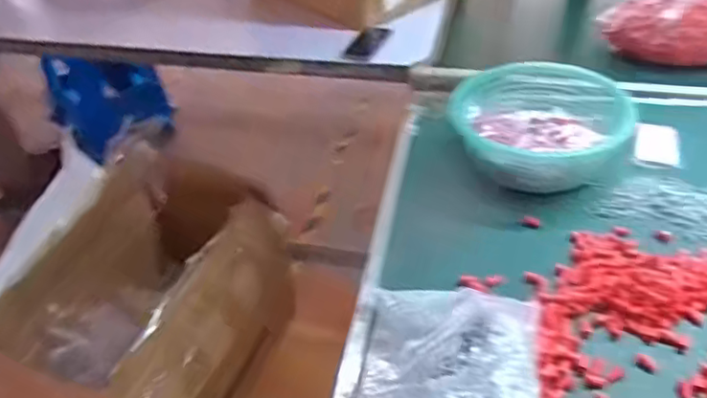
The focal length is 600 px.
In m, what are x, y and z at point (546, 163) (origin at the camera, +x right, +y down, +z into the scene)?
(0.287, -0.053, 0.890)

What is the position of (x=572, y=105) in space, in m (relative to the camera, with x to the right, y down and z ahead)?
(0.369, -0.158, 1.010)

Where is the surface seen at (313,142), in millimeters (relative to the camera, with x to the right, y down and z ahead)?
(-153, -220, 2303)

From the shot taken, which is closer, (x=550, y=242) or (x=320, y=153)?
(x=550, y=242)

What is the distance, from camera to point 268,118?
2420 millimetres

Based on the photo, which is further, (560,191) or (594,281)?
(560,191)

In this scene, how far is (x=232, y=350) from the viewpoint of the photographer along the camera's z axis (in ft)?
4.264

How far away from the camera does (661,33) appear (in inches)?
45.84

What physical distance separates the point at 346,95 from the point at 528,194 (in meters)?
1.410

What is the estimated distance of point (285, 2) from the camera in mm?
1944

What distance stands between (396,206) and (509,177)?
0.178 m

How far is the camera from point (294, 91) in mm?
2336

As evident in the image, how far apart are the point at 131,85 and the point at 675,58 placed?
192.5 centimetres

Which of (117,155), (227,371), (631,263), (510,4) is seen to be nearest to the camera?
(631,263)

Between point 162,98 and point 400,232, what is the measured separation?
73.48 inches

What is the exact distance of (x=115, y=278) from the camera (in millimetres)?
1619

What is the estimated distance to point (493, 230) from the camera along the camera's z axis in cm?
90.2

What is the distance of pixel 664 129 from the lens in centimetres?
99.0

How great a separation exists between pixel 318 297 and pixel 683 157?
1262 mm

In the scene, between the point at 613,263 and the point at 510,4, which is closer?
the point at 613,263

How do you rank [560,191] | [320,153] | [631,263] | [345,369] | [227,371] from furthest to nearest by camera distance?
1. [320,153]
2. [227,371]
3. [560,191]
4. [631,263]
5. [345,369]

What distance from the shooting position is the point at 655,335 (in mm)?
713

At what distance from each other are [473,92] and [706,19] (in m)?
0.513
